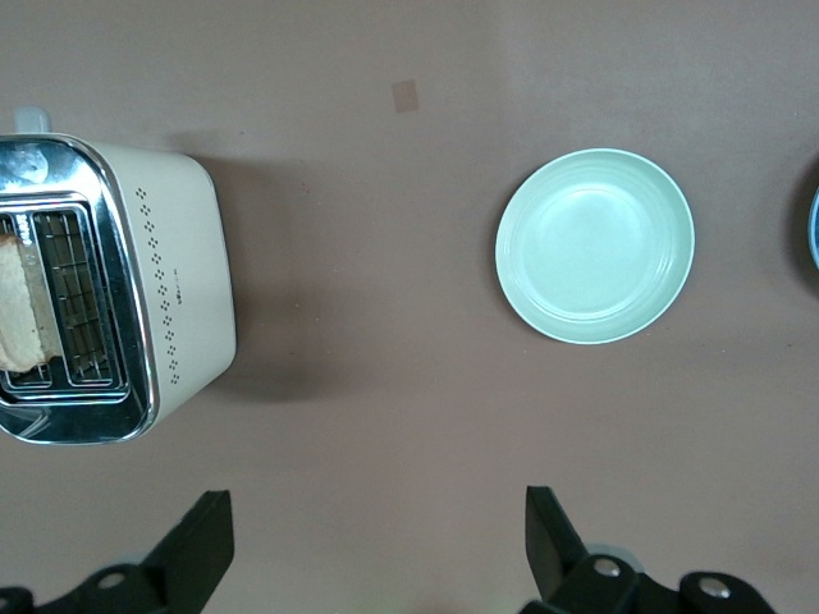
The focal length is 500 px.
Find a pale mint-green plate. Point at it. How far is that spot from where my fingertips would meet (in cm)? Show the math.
Where the fingertips would meet: at (382, 499), depth ≈ 16.4 cm
Pale mint-green plate: at (595, 243), depth ≈ 51.8 cm
Ahead = object depth − fingertip depth = 51.8 − 16.4 = 35.4 cm
Right of the fingertips ≈ 20.1 cm
Down from the fingertips ≈ -13.4 cm
Distance = √(ahead² + right² + down²) = √(35.4² + 20.1² + (-13.4)²) = 42.9 cm
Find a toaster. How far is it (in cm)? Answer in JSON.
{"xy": [115, 224], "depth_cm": 36.9}
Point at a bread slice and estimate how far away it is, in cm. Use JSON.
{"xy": [23, 352], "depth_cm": 37.5}
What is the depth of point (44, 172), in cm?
35.7
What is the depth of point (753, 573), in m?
0.601
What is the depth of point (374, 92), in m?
0.504
